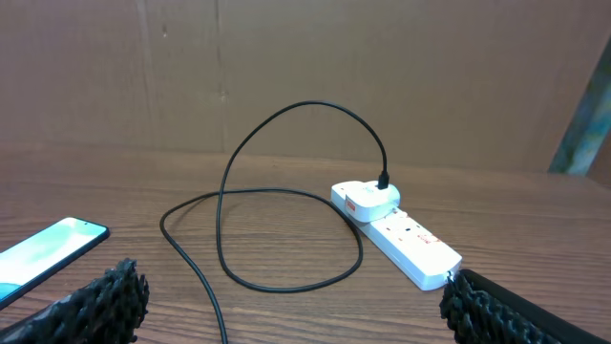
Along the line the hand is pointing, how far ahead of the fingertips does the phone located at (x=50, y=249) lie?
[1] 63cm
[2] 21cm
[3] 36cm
2
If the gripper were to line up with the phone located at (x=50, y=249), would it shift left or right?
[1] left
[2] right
1
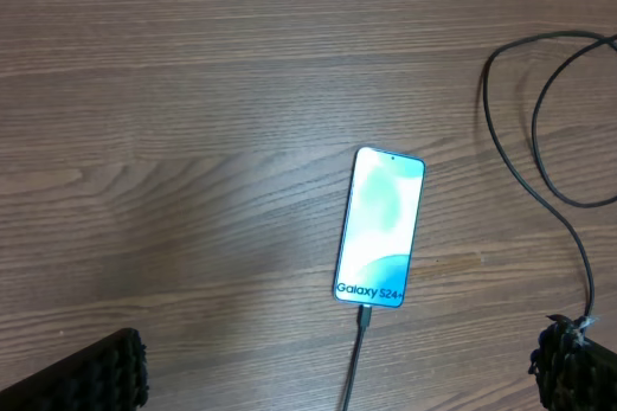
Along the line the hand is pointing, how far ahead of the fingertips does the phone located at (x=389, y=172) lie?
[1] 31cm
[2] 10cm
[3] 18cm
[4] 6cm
1
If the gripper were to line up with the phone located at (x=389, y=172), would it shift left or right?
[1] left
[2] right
2
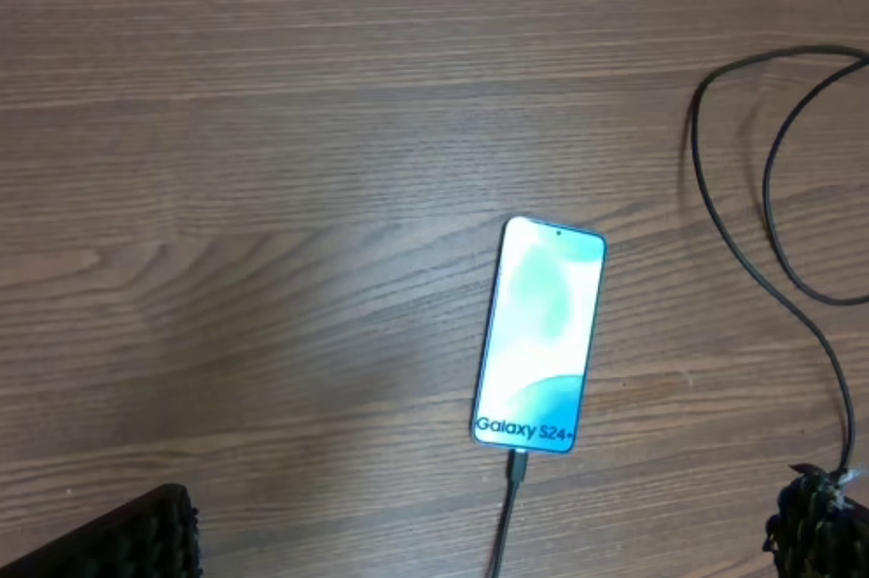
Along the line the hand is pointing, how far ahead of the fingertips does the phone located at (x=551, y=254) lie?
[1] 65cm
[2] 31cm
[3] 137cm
2
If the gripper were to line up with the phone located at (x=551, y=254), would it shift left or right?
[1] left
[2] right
2
